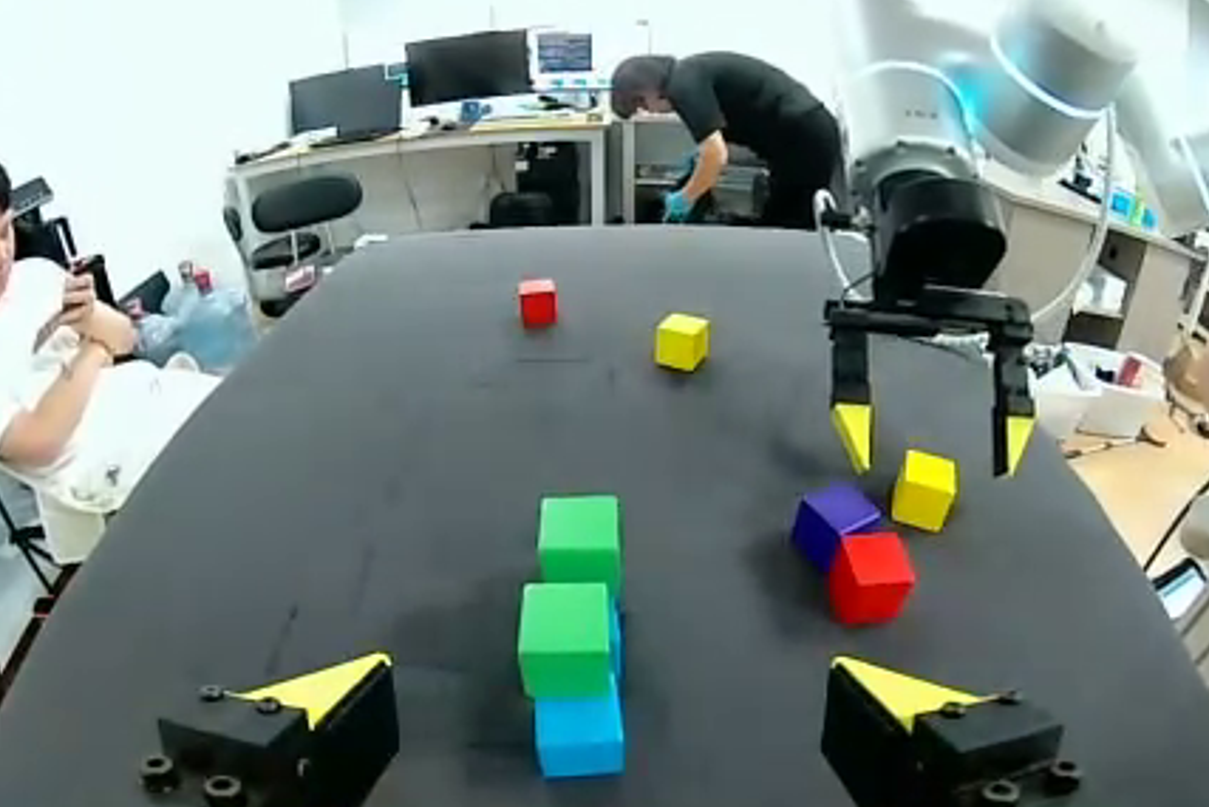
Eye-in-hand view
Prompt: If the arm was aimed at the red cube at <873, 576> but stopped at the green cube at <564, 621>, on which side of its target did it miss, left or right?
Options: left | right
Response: left

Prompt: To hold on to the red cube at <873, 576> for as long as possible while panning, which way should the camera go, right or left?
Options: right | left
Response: right

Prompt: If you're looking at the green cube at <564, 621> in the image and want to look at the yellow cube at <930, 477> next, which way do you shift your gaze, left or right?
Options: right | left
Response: right

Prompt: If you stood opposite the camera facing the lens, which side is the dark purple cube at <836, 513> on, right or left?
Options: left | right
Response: left

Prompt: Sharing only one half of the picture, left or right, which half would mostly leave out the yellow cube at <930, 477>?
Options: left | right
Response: left

